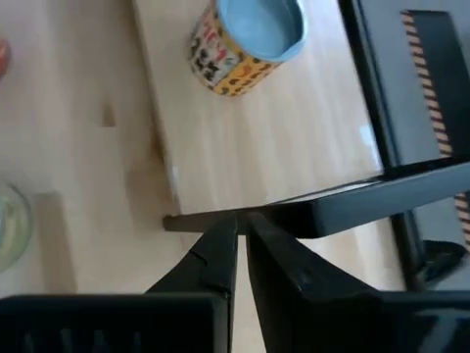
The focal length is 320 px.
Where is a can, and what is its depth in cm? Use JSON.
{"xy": [249, 35], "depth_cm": 19.7}
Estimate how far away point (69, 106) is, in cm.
24.2
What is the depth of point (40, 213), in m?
0.224
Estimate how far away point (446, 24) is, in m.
1.963
